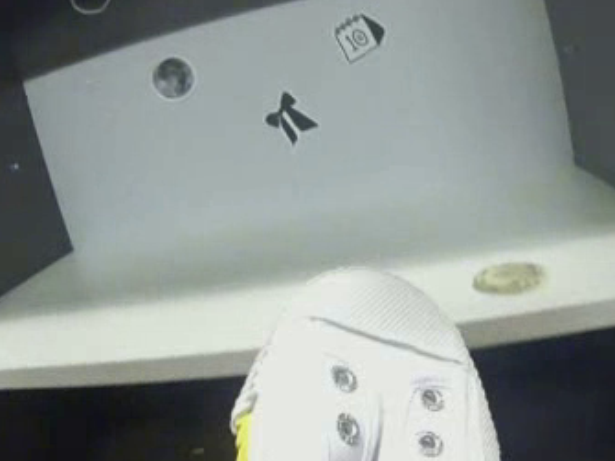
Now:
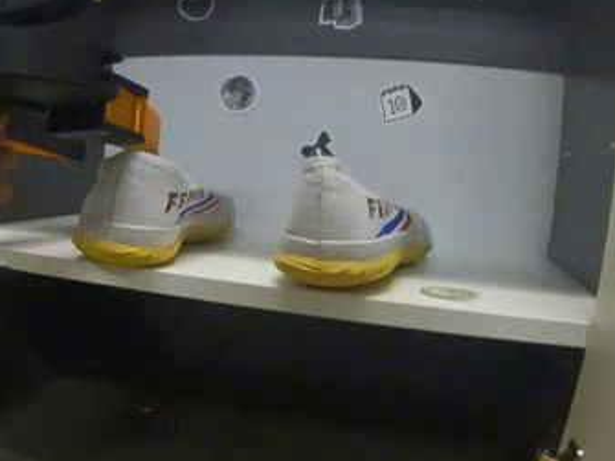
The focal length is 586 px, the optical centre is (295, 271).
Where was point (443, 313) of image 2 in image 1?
[518, 318]
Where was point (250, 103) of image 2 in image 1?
[190, 85]
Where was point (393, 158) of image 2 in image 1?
[372, 104]
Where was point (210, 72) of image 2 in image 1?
[133, 64]
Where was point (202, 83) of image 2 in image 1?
[130, 78]
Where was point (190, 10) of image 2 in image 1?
[85, 3]
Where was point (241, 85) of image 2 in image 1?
[173, 68]
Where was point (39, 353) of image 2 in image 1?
[72, 425]
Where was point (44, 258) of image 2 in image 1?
[29, 358]
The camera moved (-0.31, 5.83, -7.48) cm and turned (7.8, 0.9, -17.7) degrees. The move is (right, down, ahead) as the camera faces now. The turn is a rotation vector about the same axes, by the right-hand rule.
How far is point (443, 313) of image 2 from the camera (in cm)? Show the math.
Match in image 1: (518, 318)
Lens distortion: too large to triangulate
Depth ≈ 31.5 cm
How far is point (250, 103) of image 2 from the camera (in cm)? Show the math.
Match in image 1: (190, 85)
Lens distortion: too large to triangulate
Depth ≈ 58.5 cm
